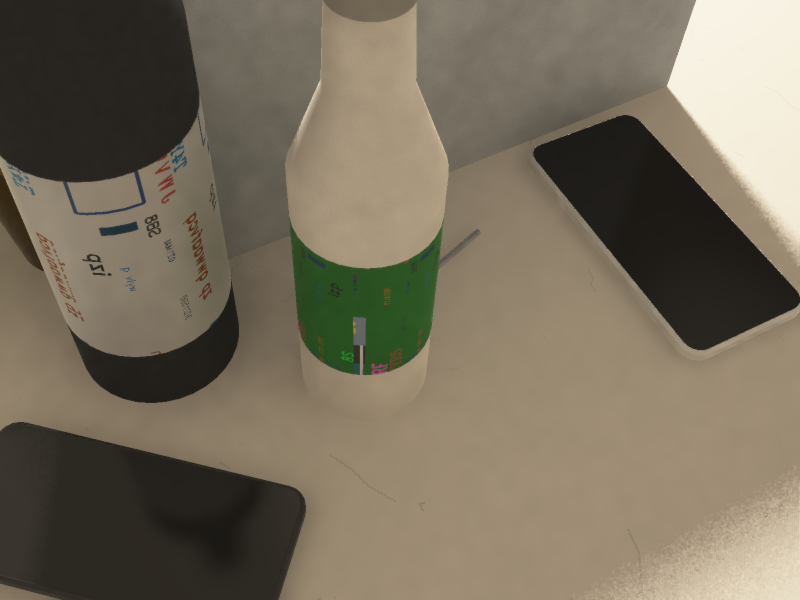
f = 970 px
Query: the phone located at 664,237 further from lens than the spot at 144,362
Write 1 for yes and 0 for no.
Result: 1
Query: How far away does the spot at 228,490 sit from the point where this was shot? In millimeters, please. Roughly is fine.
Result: 419 mm
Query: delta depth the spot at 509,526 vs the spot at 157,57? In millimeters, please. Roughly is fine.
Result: 111 mm
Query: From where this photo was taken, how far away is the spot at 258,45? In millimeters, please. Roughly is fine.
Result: 408 mm
